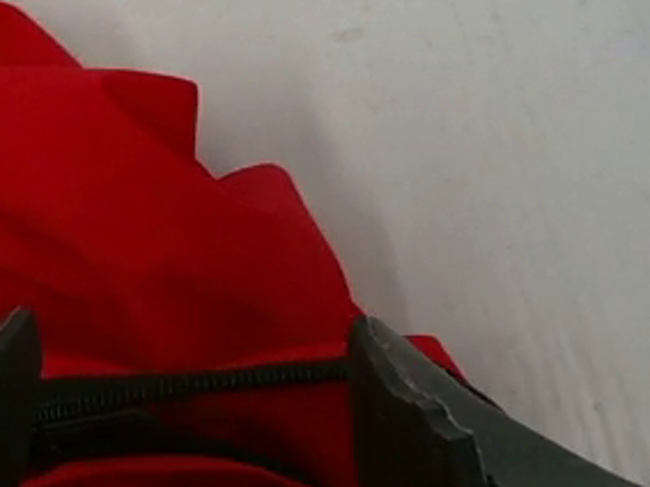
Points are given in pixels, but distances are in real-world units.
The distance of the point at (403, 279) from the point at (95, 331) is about 8.5cm.
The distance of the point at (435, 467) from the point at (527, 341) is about 15.0cm.
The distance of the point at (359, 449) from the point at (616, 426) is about 11.3cm.
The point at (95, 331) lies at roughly 20.2cm from the camera.
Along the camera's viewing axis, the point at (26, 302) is 20.7cm out.
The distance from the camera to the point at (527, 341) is 23.6cm.
